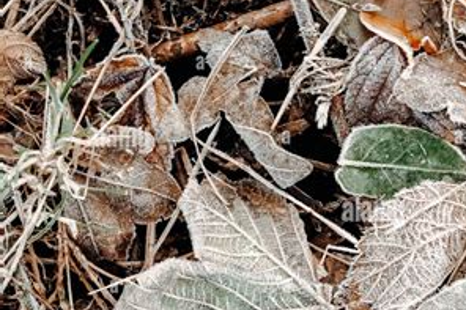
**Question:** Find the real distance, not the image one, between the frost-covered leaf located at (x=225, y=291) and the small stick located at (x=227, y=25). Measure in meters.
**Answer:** approx. 0.101 m

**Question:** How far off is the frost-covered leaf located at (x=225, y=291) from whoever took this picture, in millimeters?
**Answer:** approx. 580 mm

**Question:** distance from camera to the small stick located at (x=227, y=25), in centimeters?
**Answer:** approx. 60.5 cm

